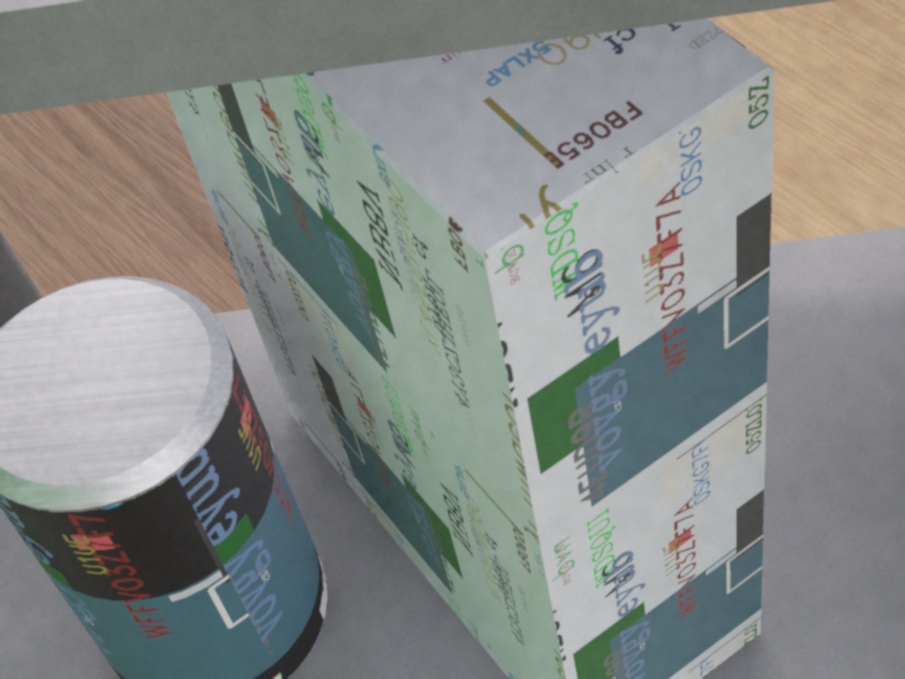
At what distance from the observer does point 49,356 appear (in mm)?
397

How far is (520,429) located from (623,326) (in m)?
0.027

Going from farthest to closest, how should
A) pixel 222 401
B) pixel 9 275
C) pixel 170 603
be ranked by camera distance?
pixel 9 275
pixel 170 603
pixel 222 401

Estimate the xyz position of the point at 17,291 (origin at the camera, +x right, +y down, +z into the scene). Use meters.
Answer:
(-0.209, -0.023, 0.810)

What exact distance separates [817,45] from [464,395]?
2076mm

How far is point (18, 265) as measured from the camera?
84.1cm

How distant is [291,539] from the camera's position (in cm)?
44.3

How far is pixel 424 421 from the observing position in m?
0.374

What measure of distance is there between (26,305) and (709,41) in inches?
22.45

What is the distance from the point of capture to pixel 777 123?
2233mm

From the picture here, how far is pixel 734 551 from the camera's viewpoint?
414mm

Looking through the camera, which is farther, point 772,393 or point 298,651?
point 772,393

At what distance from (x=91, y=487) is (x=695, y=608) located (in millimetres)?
153

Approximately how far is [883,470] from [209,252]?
57.6 cm

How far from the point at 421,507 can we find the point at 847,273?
0.177m

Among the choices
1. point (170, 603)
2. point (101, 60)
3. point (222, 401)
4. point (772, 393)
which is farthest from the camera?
point (772, 393)

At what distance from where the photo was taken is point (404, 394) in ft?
1.235

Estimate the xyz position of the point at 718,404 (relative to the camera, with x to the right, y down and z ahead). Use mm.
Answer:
(56, 14, 357)

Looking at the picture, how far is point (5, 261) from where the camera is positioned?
82.7 cm

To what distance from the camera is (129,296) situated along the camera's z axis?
40.5 centimetres

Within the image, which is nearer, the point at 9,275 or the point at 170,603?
the point at 170,603

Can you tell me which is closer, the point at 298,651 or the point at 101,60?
the point at 101,60

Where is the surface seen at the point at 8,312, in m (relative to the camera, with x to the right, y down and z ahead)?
(-0.209, -0.013, 0.791)
